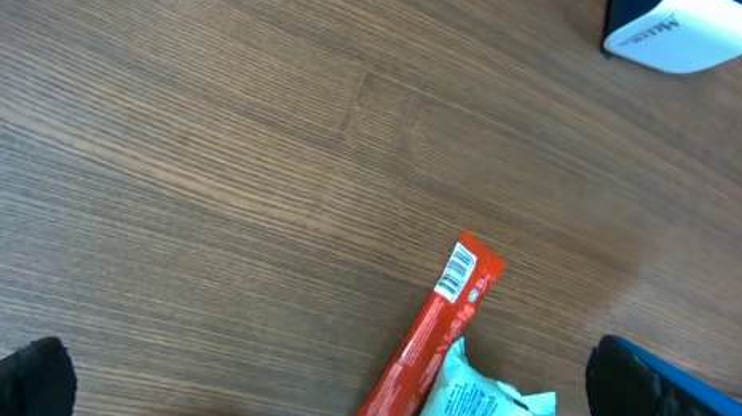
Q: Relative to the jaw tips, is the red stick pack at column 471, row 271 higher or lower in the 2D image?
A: higher
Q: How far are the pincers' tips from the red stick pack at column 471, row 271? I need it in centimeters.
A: about 23.1cm
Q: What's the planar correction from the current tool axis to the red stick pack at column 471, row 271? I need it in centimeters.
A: right by 8.2cm / down by 11.2cm
